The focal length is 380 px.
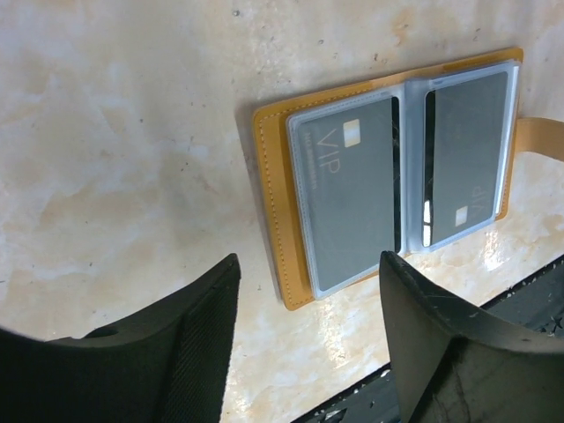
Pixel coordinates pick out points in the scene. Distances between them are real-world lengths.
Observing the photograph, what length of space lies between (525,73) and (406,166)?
0.327ft

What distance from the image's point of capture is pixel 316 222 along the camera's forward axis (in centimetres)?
17.3

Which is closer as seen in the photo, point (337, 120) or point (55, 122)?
point (55, 122)

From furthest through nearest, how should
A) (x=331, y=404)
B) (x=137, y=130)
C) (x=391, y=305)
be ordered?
(x=331, y=404) → (x=137, y=130) → (x=391, y=305)

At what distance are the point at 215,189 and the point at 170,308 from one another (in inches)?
2.96

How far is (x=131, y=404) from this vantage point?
61mm

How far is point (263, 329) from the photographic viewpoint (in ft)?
0.656

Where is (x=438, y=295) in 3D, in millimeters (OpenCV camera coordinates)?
(41, 22, 96)

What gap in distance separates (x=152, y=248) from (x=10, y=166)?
2.16 inches

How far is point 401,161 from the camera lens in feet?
0.596

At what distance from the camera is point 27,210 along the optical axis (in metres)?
0.137

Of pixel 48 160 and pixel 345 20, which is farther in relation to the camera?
pixel 345 20

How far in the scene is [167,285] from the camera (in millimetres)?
168

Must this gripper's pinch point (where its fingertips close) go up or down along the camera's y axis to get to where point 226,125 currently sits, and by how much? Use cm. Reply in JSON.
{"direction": "up", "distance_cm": 5.3}

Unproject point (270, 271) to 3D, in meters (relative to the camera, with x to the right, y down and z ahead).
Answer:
(-0.005, 0.029, 0.187)

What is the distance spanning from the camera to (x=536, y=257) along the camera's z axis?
11.31 inches

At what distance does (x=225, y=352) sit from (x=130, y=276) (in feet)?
0.205

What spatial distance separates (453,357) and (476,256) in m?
0.213

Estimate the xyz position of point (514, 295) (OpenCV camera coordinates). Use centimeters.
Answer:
(18.8, 6.8, 29.2)

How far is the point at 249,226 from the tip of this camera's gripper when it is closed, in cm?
3.8

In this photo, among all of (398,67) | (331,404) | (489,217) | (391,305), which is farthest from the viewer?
(331,404)

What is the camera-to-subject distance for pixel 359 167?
0.172 metres

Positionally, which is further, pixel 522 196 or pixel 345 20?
pixel 522 196

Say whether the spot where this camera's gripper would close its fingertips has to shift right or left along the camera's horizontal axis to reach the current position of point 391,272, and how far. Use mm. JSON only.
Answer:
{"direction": "right", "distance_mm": 23}

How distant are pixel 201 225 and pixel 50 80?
0.072 metres

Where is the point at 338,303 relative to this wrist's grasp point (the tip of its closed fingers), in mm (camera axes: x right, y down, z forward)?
(21, 33, 68)

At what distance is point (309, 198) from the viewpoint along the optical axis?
167 mm
